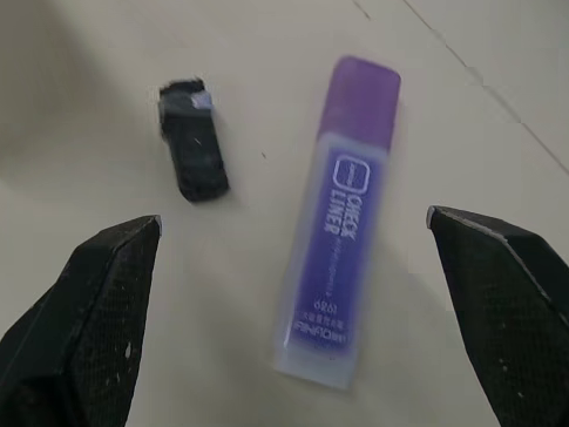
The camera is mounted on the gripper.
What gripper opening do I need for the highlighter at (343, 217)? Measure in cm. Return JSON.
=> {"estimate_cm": 2.5}
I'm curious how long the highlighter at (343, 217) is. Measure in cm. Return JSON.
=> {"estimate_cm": 11.7}
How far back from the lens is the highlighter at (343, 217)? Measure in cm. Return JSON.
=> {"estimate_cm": 15.4}
